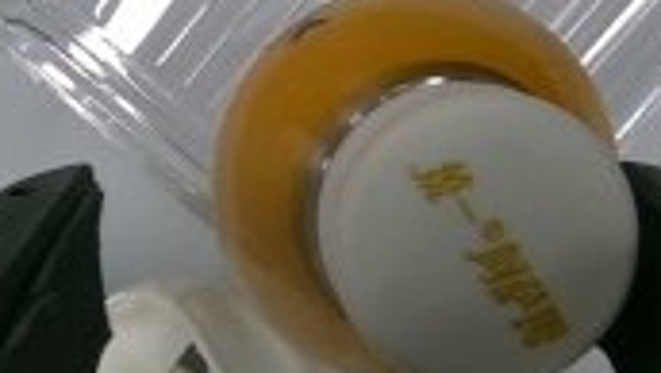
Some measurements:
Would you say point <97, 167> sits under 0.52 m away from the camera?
yes
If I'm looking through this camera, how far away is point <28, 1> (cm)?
around 23.6 cm
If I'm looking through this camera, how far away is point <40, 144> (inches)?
around 9.6 in
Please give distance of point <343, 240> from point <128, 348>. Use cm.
around 14.5 cm
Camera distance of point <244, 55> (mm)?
around 241 mm
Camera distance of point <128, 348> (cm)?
around 20.1 cm
